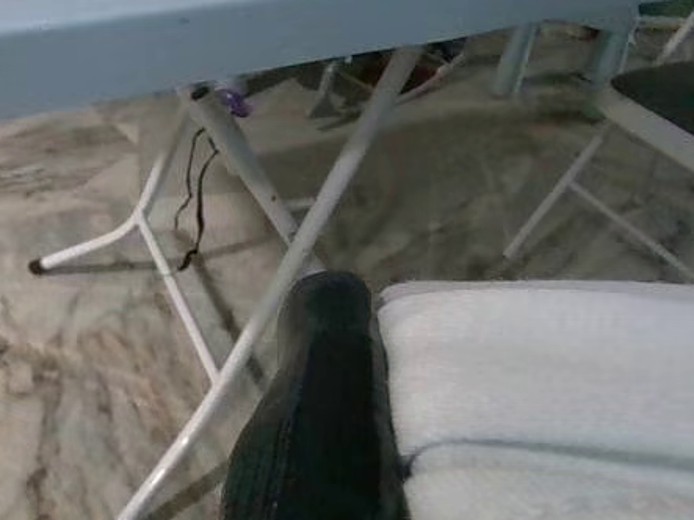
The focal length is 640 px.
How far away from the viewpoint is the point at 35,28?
0.905 feet

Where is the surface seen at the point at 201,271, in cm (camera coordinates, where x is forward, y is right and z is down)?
(118.8, -27.3, 2.3)

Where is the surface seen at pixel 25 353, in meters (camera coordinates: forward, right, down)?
(1.023, -0.523, 0.152)

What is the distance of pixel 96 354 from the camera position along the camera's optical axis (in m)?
1.03

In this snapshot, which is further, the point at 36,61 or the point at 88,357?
the point at 88,357

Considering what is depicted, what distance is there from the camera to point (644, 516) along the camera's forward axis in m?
0.08

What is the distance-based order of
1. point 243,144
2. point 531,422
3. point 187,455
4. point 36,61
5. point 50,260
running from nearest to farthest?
point 531,422
point 36,61
point 243,144
point 187,455
point 50,260

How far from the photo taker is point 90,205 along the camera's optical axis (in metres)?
1.30

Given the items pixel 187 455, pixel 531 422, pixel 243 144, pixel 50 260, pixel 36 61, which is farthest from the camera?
pixel 50 260

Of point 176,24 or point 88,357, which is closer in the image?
point 176,24

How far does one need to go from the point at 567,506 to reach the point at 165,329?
41.74 inches

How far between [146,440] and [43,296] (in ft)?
1.20

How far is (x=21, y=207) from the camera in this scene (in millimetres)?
1281

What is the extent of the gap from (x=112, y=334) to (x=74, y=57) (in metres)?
0.85

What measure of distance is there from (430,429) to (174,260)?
46.58 inches

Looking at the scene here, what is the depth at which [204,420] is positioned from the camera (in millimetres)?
837

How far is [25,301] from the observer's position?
3.613 ft

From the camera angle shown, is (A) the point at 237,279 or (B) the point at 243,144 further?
(A) the point at 237,279

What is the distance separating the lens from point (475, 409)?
0.07 m

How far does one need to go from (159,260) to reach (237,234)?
0.947ft

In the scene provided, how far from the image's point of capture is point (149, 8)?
0.30 meters

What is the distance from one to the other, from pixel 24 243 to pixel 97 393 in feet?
1.32

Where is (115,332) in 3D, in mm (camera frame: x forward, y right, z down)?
(1069, -392, 124)
